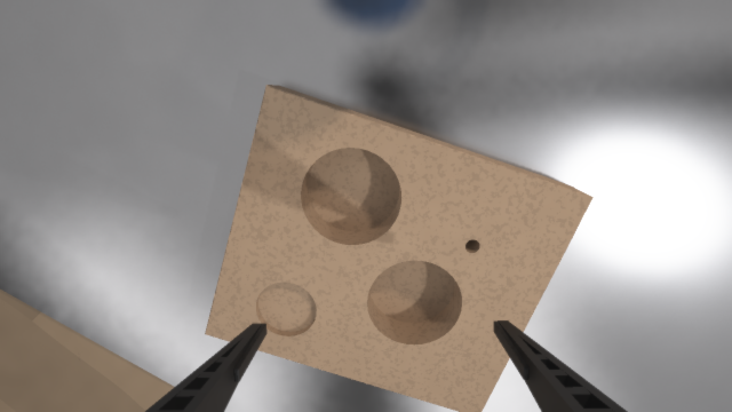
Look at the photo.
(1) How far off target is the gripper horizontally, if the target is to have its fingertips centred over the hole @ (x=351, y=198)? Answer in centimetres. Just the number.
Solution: 3.6
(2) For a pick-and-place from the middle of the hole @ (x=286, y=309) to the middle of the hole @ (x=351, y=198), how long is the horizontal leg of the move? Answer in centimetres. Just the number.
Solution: 6.6
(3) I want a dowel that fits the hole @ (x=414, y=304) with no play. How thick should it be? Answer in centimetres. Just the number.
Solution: 4.6
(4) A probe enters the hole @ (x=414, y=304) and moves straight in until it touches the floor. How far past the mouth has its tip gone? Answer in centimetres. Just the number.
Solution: 2.0
